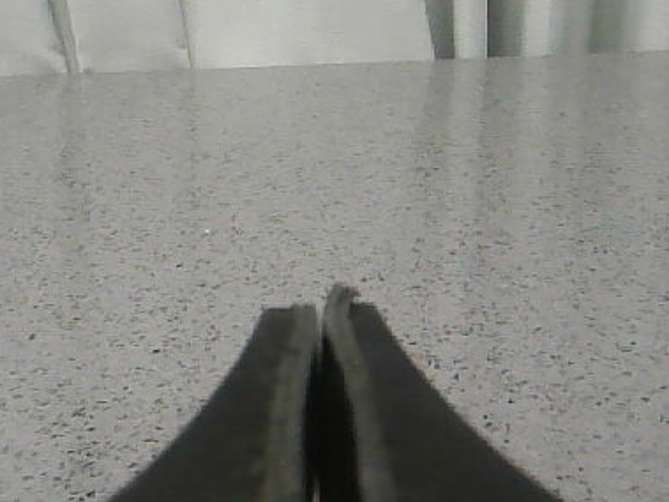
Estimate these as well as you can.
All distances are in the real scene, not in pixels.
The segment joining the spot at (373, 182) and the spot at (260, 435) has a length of 364 millimeters.
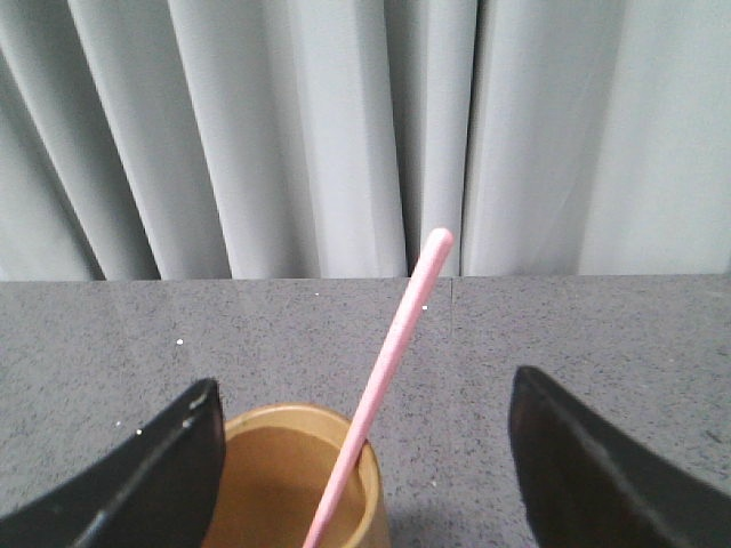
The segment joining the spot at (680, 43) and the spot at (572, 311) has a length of 228 millimeters.
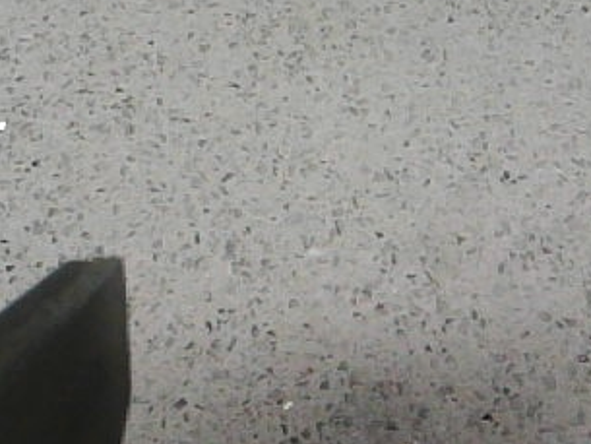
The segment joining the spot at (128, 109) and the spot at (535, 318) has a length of 128 millimeters.
